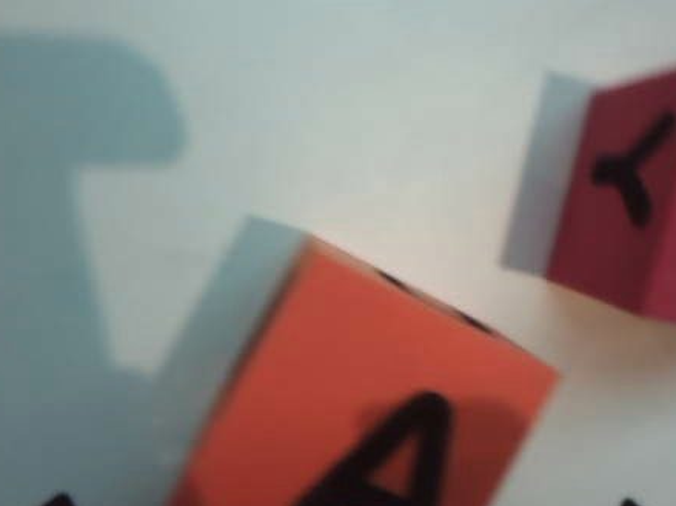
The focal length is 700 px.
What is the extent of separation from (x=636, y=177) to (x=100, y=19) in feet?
0.41

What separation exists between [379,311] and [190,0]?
0.302ft

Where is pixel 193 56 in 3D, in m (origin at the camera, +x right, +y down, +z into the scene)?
(-0.034, -0.046, 0.168)

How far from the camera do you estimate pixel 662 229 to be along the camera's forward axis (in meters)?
0.13

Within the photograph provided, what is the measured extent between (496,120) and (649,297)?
0.216 ft

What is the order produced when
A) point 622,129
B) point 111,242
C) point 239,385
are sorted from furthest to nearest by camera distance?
1. point 111,242
2. point 622,129
3. point 239,385

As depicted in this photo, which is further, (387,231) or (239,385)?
(387,231)

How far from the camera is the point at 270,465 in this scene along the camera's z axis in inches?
4.86

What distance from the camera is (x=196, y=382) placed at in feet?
0.57

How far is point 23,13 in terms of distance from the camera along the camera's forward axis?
16.6 centimetres

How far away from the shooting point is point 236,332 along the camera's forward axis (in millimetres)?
174

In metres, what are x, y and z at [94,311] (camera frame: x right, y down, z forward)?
(-0.056, 0.014, 0.172)

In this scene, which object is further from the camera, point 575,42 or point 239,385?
point 575,42

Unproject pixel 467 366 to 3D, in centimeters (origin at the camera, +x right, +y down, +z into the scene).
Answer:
(2.3, 2.1, 12.5)

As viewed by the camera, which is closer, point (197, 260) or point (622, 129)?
point (622, 129)

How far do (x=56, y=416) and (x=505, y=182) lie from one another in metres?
0.12

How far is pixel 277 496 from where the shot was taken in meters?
0.12

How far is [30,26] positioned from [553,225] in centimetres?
13.2

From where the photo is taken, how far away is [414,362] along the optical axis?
12.4cm

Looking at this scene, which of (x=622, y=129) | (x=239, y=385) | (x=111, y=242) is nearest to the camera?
(x=239, y=385)

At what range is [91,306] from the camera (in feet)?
0.56

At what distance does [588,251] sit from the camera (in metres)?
0.15

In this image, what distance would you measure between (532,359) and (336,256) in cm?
4.2
